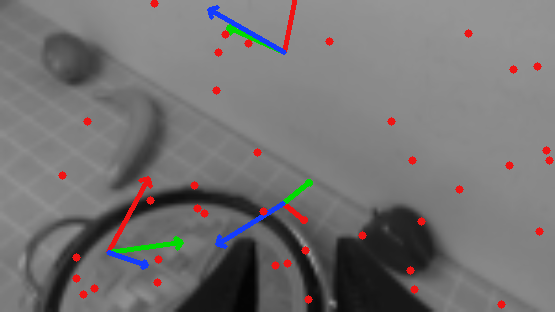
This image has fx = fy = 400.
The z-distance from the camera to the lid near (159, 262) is 40.0cm.
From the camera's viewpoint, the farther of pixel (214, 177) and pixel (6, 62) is pixel (6, 62).
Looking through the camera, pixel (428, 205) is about 49.7cm away.
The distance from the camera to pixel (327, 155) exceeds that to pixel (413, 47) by 18.6cm.
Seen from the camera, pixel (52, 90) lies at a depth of 64.1cm.
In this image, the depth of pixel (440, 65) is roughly 35.5cm.
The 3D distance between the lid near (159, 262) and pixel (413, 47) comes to 31.2cm.
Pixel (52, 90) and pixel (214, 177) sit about 30.6cm from each other.
